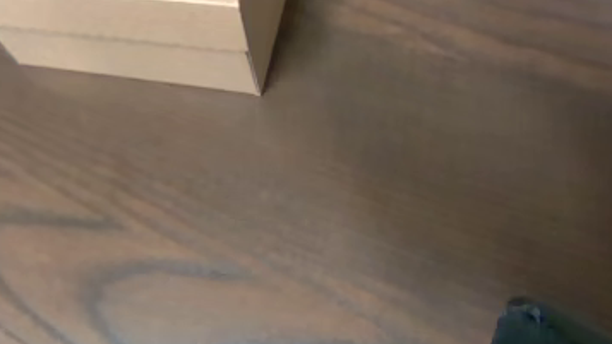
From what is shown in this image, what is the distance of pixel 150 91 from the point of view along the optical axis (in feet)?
1.232

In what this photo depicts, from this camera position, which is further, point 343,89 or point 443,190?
point 343,89

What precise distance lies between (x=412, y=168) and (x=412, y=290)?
0.235 feet

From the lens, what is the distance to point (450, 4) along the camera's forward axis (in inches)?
15.20

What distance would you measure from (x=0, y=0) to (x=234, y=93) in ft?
0.512

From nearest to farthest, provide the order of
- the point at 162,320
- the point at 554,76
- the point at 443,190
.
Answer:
the point at 162,320 → the point at 443,190 → the point at 554,76

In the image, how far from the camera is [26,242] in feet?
1.118

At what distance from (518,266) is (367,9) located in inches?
7.46

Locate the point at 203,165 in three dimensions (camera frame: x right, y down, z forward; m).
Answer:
(-0.067, -0.004, 0.354)

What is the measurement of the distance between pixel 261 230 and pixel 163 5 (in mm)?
142

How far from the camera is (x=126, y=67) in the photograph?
0.362 metres

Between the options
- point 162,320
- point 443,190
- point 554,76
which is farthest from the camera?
point 554,76

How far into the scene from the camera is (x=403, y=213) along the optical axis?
0.336 m

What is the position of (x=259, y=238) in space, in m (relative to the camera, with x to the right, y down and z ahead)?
(-0.029, 0.040, 0.335)

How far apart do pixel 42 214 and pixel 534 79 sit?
32.4cm

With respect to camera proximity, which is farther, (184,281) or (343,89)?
(343,89)

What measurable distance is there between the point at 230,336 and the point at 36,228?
146mm

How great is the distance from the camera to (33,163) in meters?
0.360

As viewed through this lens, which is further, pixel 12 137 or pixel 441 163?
pixel 12 137

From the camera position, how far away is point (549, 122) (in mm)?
352

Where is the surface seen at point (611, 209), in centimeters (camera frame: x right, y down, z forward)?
(16.4, 2.0, 33.1)

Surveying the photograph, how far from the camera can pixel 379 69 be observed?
37.2 centimetres

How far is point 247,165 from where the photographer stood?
13.87 inches
